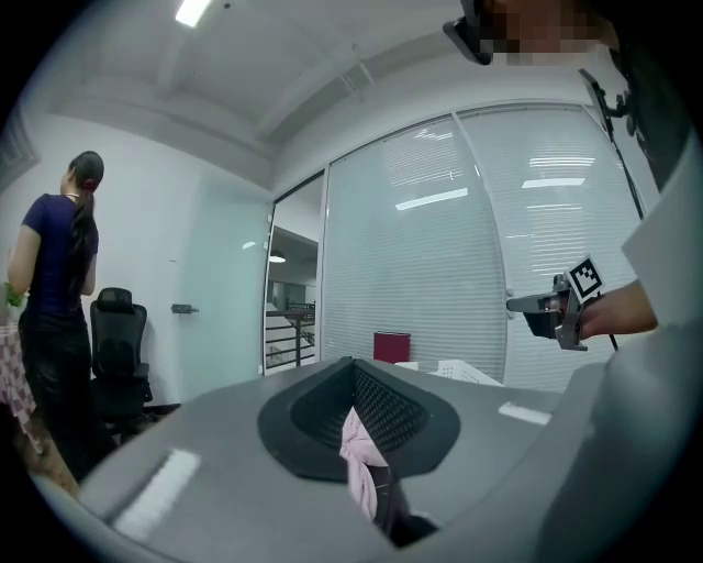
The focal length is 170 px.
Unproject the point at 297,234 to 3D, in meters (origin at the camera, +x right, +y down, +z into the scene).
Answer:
(-0.834, -0.686, 2.430)

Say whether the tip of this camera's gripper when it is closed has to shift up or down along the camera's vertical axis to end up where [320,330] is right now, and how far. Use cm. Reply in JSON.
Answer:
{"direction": "down", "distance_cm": 31.9}

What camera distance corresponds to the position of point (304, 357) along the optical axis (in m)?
2.64

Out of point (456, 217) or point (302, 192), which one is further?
point (302, 192)

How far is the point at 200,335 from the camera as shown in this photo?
3.993ft

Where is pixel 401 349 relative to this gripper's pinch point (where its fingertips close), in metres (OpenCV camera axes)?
(0.234, 0.285, 0.639)

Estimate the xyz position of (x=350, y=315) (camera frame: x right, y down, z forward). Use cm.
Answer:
(-0.3, 23.2, 105.7)

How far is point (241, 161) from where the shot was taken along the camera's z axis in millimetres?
1699

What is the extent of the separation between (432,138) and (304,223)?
6.928 ft

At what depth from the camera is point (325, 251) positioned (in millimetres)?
1257

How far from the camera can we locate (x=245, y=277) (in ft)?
5.42

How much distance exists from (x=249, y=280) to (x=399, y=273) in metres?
1.61

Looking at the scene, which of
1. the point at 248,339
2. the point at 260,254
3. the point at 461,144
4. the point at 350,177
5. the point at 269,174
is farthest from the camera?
the point at 269,174

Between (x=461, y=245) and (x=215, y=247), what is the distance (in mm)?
2053

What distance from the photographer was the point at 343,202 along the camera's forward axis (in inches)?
48.50

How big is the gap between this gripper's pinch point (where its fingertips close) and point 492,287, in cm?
84.1

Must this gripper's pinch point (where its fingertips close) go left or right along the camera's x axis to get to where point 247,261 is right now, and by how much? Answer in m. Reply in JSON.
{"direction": "left", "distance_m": 1.174}

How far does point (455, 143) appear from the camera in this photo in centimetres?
78.4

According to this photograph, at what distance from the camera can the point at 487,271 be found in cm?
66.2

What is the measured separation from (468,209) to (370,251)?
615 mm

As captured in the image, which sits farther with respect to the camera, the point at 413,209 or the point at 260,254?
the point at 260,254

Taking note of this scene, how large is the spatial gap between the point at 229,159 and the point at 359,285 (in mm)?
2316

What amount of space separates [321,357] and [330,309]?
372 millimetres

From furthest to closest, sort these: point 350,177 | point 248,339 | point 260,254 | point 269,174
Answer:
1. point 269,174
2. point 260,254
3. point 248,339
4. point 350,177

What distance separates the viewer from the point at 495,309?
0.62m

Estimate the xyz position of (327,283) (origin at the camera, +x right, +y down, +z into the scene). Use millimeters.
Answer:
(-172, 28, 1199)
